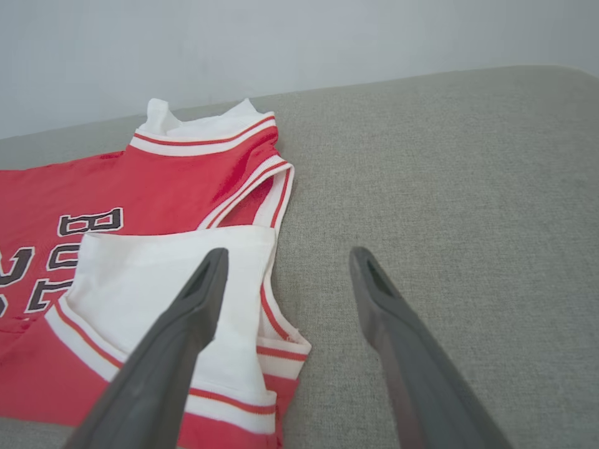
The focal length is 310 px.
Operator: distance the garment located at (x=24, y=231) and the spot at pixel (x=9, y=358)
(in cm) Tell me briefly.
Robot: About 13.1 centimeters apart.
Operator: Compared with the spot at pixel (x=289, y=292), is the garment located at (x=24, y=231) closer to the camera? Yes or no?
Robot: No
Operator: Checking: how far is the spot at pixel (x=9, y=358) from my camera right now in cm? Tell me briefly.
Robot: It's roughly 17.7 centimeters from the lens.
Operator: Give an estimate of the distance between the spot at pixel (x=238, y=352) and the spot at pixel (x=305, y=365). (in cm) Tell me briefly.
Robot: About 3.7 centimeters apart.
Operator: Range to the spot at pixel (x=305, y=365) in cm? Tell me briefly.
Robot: Maybe 16.2 centimeters.
